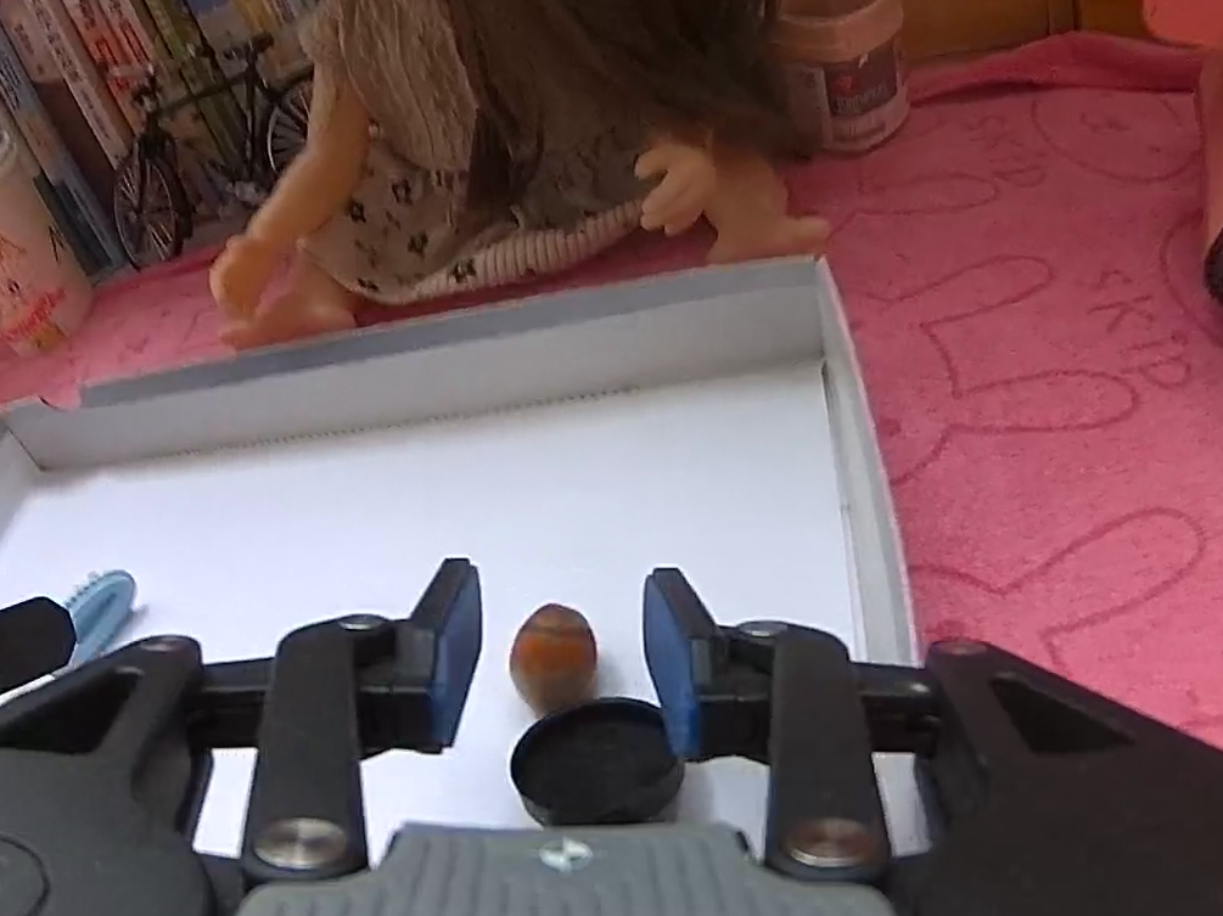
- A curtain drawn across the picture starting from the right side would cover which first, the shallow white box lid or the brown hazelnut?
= the shallow white box lid
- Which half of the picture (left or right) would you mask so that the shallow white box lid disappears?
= right
